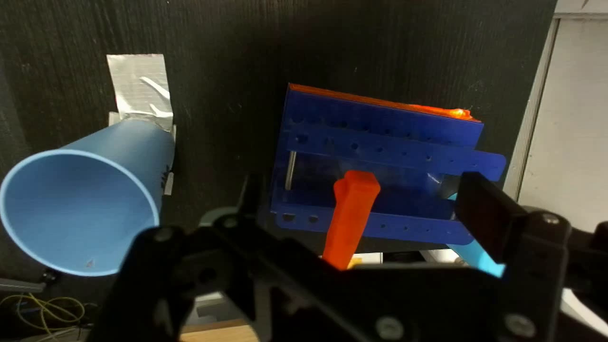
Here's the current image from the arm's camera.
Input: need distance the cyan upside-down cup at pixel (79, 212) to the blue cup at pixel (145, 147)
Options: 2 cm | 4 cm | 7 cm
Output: 7 cm
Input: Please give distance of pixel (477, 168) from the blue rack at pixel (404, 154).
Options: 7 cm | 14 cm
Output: 7 cm
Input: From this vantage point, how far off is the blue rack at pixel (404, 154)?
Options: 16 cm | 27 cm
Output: 27 cm
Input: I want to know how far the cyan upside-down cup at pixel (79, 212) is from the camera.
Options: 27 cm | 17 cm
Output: 27 cm
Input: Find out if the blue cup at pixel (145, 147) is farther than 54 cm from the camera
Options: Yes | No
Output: No
